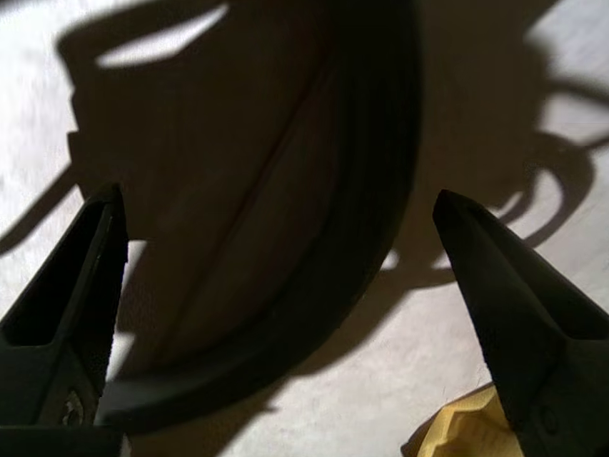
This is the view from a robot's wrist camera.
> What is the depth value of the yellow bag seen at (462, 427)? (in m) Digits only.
0.249
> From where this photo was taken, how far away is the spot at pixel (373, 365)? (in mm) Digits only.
214
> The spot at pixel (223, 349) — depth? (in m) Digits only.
0.188
